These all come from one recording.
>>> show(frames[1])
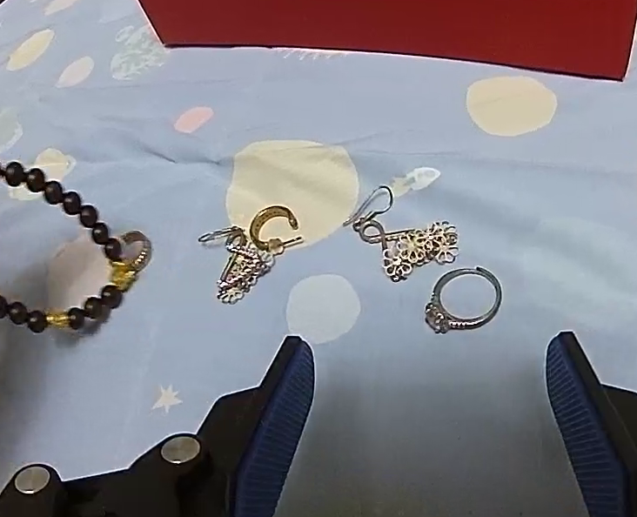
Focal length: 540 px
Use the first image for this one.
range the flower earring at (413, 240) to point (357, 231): 0.8 inches
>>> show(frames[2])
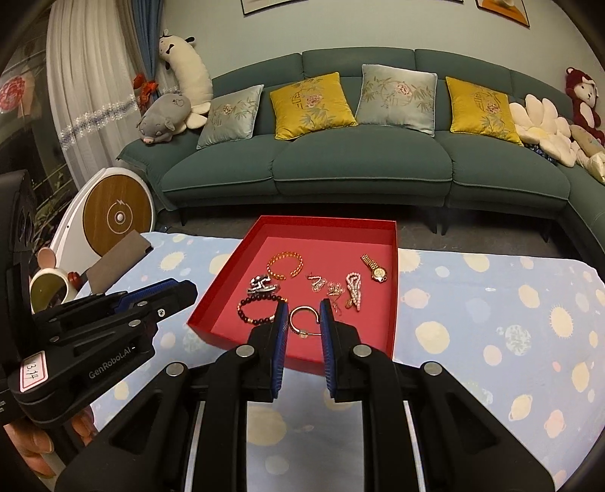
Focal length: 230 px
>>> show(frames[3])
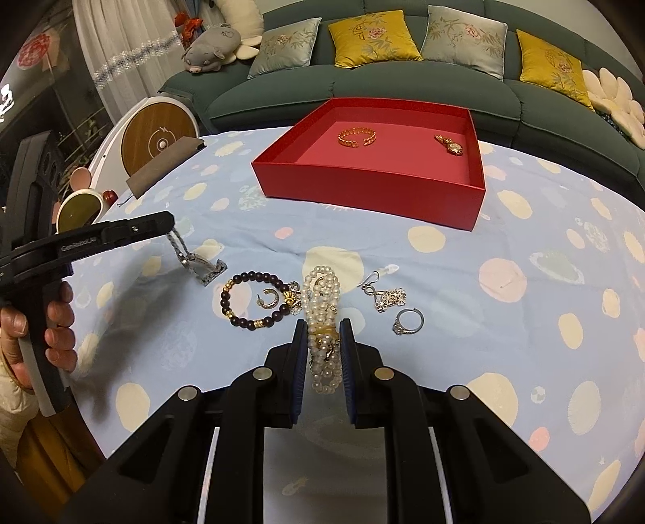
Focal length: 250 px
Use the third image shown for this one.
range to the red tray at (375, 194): 8.7 inches
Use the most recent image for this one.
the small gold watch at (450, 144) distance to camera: 11.3 inches
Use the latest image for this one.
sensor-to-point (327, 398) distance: 5.7 inches
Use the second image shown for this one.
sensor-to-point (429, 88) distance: 33.4 inches
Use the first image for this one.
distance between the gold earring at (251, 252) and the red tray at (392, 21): 4.2 inches
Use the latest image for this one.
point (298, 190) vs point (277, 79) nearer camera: point (298, 190)
